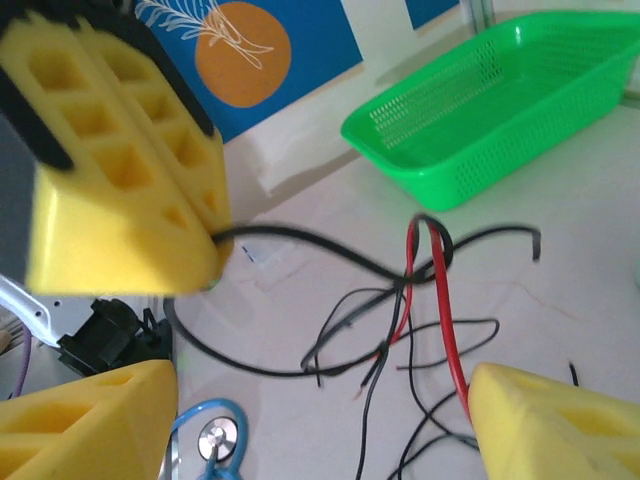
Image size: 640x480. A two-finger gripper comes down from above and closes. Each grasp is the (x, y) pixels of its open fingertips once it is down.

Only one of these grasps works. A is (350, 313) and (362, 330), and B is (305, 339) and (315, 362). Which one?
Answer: A

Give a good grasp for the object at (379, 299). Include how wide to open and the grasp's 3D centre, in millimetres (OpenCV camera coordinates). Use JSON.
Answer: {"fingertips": [[351, 310], [364, 331]], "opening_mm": 37, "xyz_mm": [46, 93, 453]}

